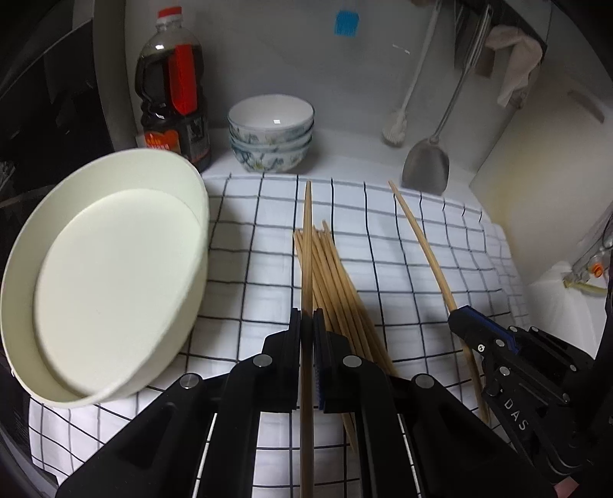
**Question:** please estimate depth for the dark sauce bottle
[m] Round it.
**Answer:** 0.21 m

**Question:** Estimate depth: the metal spatula at 426,164. [m] Round it.
**Answer:** 0.32 m

**Question:** Estimate the distance between the camera and the surface at 482,300. [m] Round it.
**Answer:** 0.26 m

**Question:** How far is it from the surface at 350,223 over to the surface at 127,366 (m)? Round it.
**Answer:** 0.29 m

**Question:** Is the camera closer to the surface at 172,107 than to the round cream tray at 107,276?
**Answer:** no

**Question:** Find the dark grid. Give the pixel, then the depth in m.
**Answer:** 383,249, 0.28 m

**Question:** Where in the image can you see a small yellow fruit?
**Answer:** I can't tell, because I don't see any small yellow fruit.

